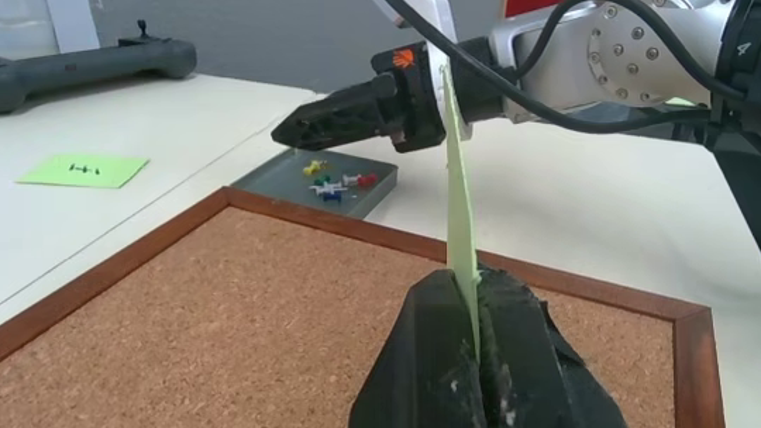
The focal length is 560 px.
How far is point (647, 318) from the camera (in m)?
0.271
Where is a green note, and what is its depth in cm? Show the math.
Pixel: (65, 169)
Edge pixels: (35, 167), (136, 173)
Apparent size = sqrt((136 - 35)**2 + (173 - 167)**2) = 101 px
True size ~ 7.9 cm
Depth = focal length * true size / apparent size = 560 * 7.9 / 101 = 43.8 cm
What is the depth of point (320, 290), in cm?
27.6
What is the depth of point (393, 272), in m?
0.293
